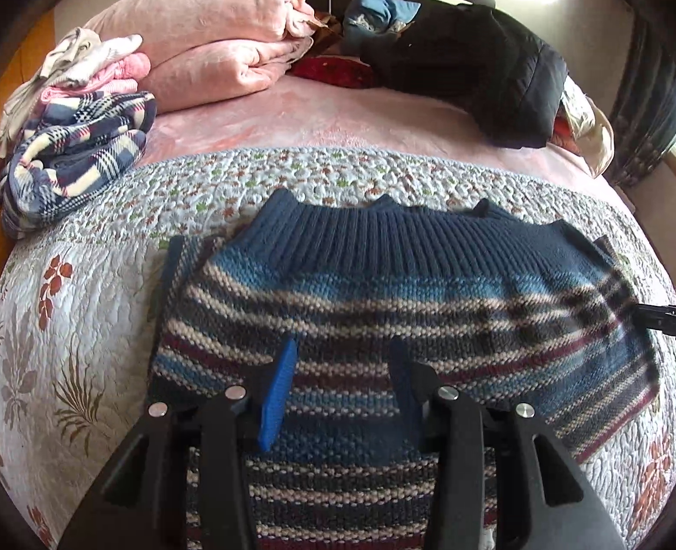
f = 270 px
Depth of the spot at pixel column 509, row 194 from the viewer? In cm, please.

31.5 cm.

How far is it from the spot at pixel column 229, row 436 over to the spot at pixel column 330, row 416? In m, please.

0.087 m.

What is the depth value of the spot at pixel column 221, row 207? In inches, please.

9.9 in.

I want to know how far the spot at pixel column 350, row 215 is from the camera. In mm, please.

224 mm.

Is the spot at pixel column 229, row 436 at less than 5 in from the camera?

Yep.

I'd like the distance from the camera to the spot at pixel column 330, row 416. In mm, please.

134 mm.

